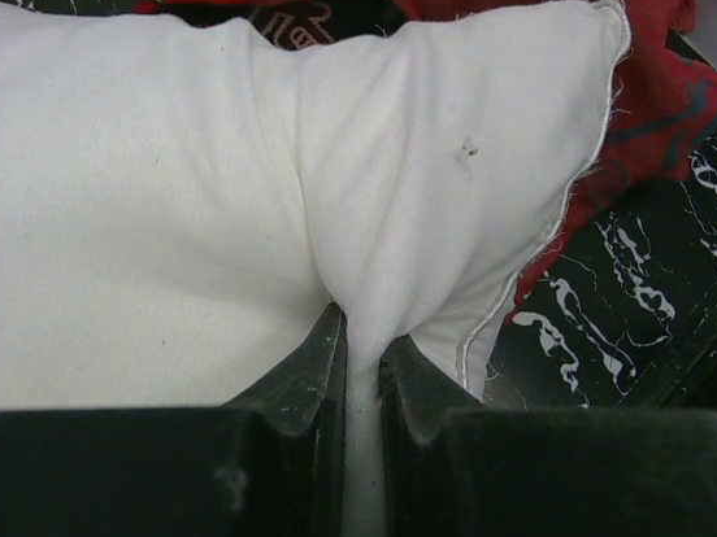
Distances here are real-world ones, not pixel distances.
Please determine how far apart pixel [434, 379] and pixel [412, 348] are.
19 mm
Relative to the camera, is pixel [412, 348] farther off than pixel [520, 121]?
nope
Which is at a greater distance from the camera, pixel [568, 161] or pixel [434, 379]?
pixel [568, 161]
Estimate depth: pixel [703, 202].
492 mm
Camera-to-pixel [333, 214] range?
141 mm
Report the depth value at pixel [451, 228].
138 mm
